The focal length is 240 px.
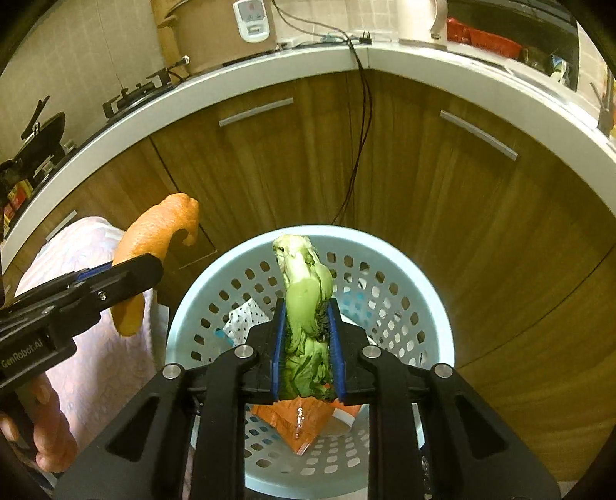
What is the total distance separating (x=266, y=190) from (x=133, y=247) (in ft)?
1.384

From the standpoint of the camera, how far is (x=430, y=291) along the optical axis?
188 mm

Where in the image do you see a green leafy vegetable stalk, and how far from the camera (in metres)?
(306, 285), 0.111 metres

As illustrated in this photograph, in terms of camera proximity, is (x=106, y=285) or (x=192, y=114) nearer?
(x=106, y=285)

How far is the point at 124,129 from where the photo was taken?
0.878 feet

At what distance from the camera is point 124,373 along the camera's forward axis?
15.3 cm

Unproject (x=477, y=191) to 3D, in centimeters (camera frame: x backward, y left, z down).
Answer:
(-29.1, -26.2, -9.1)

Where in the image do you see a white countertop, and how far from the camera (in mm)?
(308, 58), 314 mm

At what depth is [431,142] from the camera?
1.119 feet

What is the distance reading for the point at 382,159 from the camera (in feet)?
1.632

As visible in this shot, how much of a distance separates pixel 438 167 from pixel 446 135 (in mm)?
66

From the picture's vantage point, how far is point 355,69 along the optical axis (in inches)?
13.77

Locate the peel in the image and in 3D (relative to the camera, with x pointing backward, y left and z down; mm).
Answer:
(154,231), at (-115, 87, -11)

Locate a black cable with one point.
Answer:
(360, 146)

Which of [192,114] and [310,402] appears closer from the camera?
[310,402]

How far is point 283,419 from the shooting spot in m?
0.226

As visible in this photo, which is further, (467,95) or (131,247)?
(467,95)

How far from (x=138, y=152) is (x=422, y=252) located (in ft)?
2.080

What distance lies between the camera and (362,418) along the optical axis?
0.248 m

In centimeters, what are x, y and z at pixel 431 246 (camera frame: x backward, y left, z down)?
(-46.8, -26.9, -0.9)

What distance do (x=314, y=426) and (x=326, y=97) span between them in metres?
0.526
